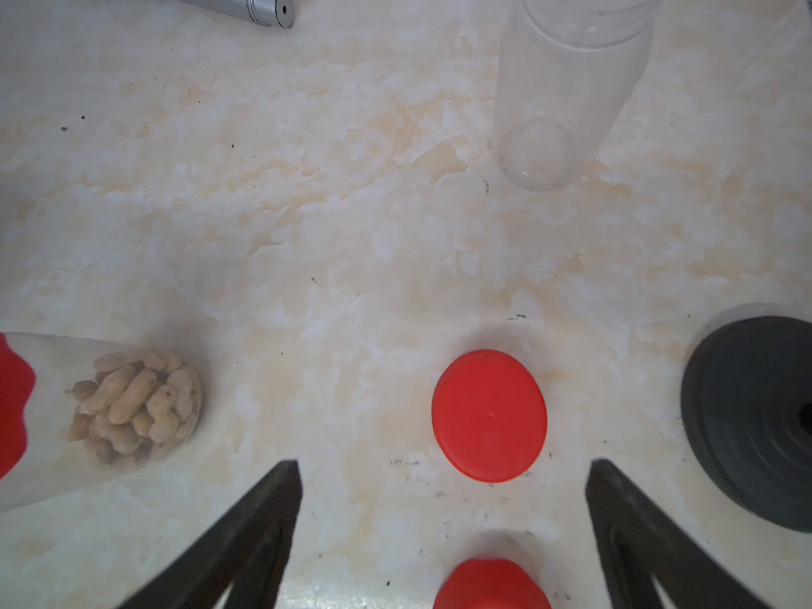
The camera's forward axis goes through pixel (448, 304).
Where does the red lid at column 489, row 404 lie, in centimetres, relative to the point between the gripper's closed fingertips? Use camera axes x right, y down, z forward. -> (2.7, 1.0, 10.2)
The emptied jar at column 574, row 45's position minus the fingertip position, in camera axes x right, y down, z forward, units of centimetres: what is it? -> (5.5, -14.7, 4.8)
